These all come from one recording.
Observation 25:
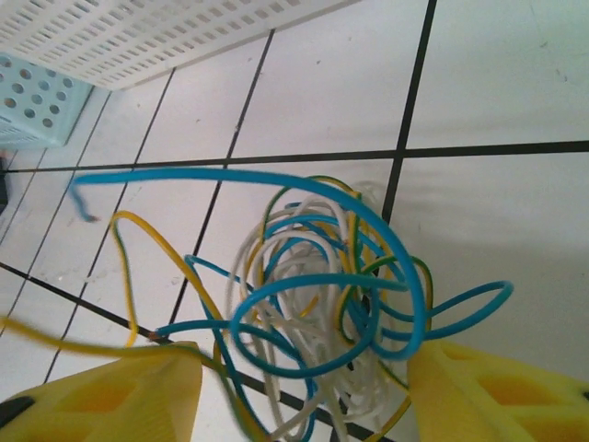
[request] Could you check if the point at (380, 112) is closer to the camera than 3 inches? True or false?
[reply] False
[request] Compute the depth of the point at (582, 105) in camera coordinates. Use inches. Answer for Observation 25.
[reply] I'd say 4.4 inches.
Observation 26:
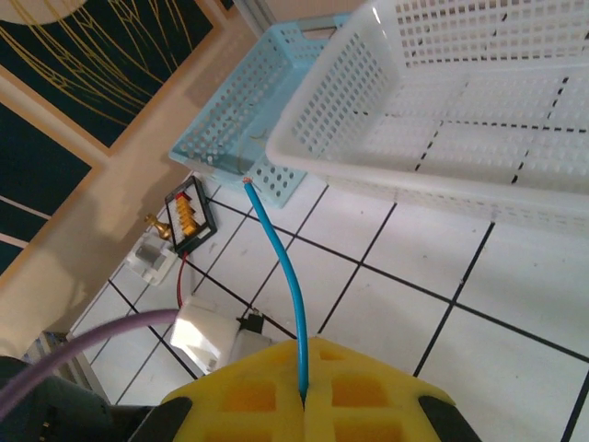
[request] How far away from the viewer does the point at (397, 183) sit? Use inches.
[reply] I'd estimate 11.0 inches.
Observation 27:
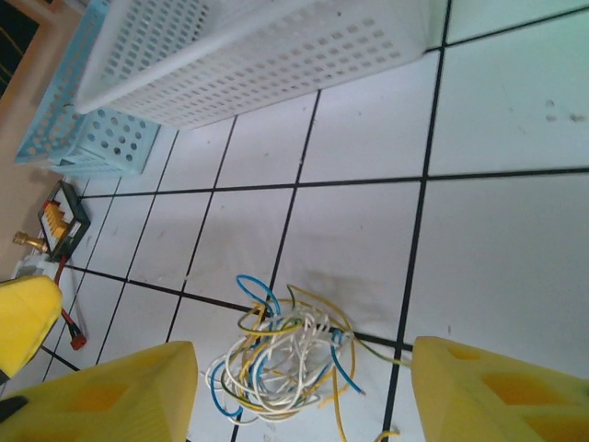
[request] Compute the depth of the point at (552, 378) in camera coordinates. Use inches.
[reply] The depth is 2.7 inches.
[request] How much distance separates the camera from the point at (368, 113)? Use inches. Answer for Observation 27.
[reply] About 10.5 inches from the camera.
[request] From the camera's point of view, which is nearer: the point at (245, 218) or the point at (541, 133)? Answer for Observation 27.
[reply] The point at (541, 133) is nearer.
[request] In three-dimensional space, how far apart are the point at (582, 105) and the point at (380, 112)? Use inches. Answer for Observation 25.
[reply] The distance is about 2.7 inches.
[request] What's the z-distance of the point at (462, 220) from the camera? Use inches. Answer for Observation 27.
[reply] Looks like 7.9 inches.
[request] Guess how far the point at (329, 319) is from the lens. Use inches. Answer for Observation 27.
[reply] Maybe 8.7 inches.
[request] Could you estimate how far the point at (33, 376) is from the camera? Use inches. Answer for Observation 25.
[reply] Looks like 9.4 inches.
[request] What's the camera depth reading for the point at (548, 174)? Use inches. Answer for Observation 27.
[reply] Roughly 7.2 inches from the viewpoint.
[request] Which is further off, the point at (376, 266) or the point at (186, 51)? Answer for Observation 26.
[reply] The point at (186, 51) is further.
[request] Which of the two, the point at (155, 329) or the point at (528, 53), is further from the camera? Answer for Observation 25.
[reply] It's the point at (155, 329).
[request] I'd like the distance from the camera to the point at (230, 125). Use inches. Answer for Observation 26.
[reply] 24.0 inches.
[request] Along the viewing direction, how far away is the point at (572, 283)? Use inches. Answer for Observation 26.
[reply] 10.8 inches, roughly.
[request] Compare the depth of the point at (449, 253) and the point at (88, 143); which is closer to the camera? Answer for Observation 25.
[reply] The point at (449, 253) is closer.
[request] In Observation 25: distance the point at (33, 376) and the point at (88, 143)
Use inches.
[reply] Close to 7.7 inches.
